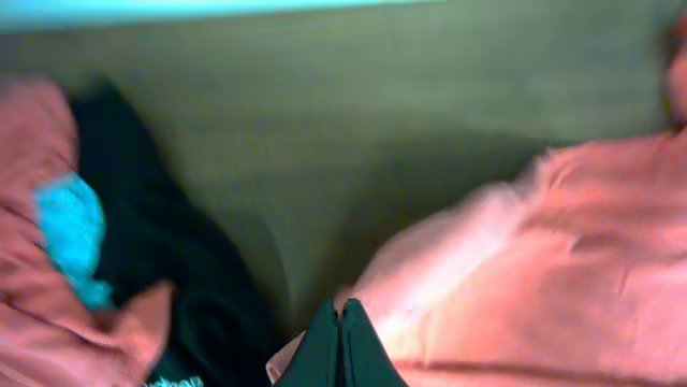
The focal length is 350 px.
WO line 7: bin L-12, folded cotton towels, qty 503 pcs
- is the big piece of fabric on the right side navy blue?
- No, it's salmon pink.
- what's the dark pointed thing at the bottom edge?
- It looks like the tips of the gripper's fingers.
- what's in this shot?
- A blurry close view of crumpled salmon-pink fabric on the right and a mix of pink, black and turquoise fabric on the left, on a dull grey-green surface with dark gripper tips at the bottom.
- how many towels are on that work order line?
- 503 pcs
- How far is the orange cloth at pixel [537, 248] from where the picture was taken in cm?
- About 30.6 cm
